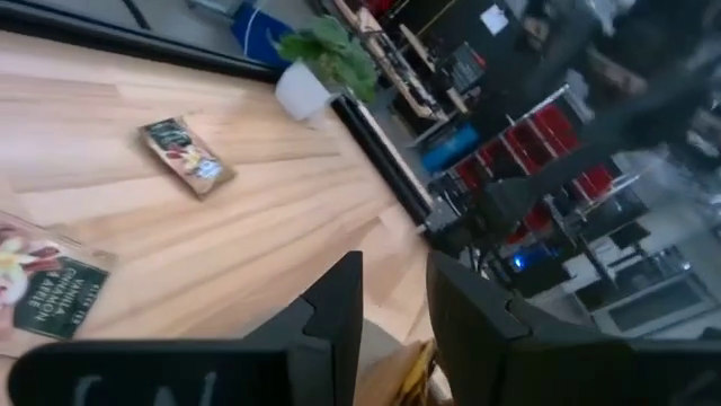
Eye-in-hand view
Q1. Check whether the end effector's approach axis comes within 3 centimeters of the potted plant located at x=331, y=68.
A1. Nope

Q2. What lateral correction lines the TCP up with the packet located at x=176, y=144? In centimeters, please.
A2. Left by 17.2 centimeters

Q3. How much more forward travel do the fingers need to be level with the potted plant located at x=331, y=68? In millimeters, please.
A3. 411 millimeters

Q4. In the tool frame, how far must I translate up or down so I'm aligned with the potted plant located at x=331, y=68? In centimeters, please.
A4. Up by 6.2 centimeters

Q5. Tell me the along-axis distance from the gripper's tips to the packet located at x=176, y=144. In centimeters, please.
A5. 21.4 centimeters

